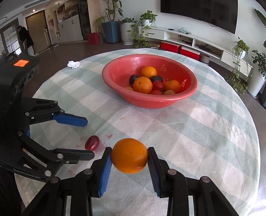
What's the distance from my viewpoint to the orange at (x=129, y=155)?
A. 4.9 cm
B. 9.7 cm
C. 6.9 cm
B. 9.7 cm
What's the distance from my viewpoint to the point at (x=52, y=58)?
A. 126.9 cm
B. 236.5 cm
B. 236.5 cm
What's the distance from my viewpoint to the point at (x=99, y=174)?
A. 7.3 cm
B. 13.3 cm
A. 7.3 cm
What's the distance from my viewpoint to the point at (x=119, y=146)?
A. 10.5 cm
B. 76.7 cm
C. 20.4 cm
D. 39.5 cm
A. 10.5 cm
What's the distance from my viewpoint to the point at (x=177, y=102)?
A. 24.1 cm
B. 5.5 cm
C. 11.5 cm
A. 24.1 cm
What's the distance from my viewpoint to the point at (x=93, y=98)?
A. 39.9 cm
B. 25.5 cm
B. 25.5 cm
